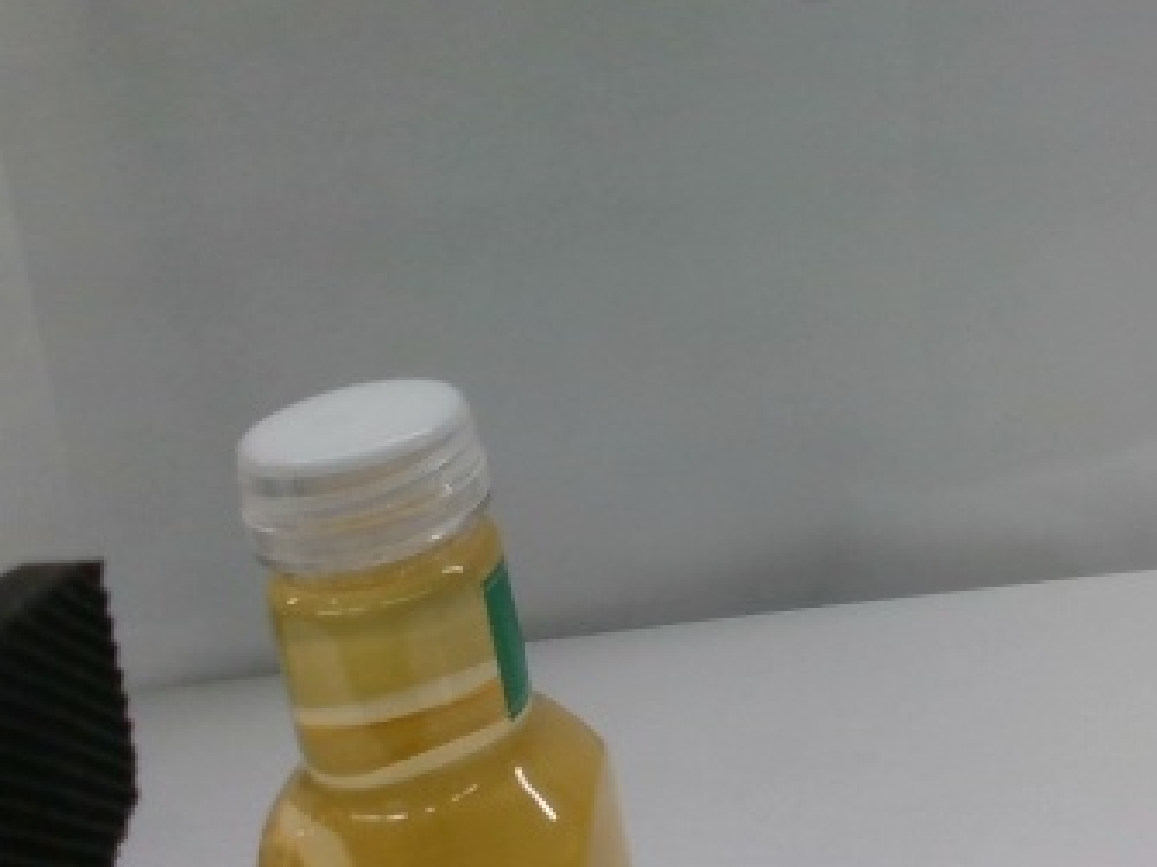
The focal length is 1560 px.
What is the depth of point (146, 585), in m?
0.606
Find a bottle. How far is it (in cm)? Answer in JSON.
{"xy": [454, 778], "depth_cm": 24.8}
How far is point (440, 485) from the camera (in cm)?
24.3
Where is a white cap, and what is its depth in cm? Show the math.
Pixel: (360, 464)
Opposite edges: (241, 510), (477, 443)
Span in the image = sqrt((477 - 241)**2 + (510 - 443)**2) = 245 px
Real span ~ 3.8 cm
Distance = focal length * real span / span in the image = 1560 * 3.8 / 245 = 24.2 cm
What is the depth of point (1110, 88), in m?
0.556
